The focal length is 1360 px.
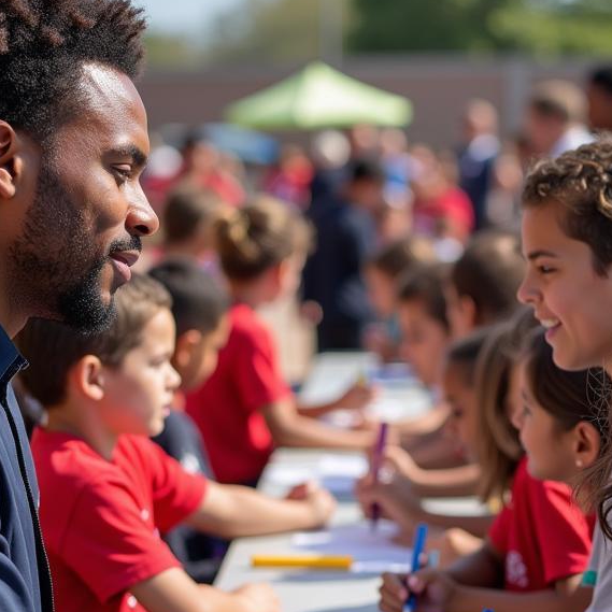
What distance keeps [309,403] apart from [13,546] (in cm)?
489

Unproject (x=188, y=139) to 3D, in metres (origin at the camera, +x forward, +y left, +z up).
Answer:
(13.84, 1.18, 1.68)

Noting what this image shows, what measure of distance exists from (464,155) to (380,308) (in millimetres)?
7641

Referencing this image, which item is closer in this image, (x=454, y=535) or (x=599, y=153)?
(x=599, y=153)

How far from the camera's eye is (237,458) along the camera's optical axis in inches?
208

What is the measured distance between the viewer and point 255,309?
5.94 metres

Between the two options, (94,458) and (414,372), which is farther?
(414,372)

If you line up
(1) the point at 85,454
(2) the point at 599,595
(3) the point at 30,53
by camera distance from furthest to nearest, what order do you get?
(1) the point at 85,454 > (2) the point at 599,595 > (3) the point at 30,53

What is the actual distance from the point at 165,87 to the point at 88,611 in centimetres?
3743

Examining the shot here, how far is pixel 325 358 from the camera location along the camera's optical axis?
864 centimetres

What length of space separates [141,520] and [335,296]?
705 centimetres

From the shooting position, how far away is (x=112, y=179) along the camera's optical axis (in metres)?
1.95

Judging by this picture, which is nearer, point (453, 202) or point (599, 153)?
point (599, 153)

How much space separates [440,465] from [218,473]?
2.95 feet

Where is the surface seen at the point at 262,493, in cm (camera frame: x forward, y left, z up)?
(442, 14, -61)

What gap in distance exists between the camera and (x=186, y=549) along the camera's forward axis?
14.2ft

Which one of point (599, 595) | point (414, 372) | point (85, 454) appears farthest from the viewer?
point (414, 372)

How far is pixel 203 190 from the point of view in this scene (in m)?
7.28

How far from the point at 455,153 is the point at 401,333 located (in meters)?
16.2

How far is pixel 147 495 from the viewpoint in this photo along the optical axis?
11.0 ft

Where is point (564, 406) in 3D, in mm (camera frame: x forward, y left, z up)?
(2906, -555, -215)

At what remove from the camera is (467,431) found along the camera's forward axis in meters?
4.03

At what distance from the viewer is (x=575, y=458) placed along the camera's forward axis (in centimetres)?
287
